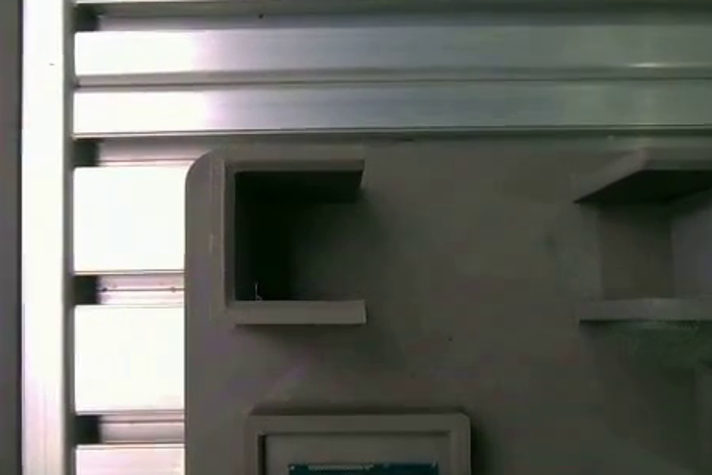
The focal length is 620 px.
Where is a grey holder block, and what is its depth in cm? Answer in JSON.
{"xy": [695, 240], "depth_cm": 15.8}
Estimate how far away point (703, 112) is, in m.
0.180
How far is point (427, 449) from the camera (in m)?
0.159
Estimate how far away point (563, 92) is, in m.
0.180
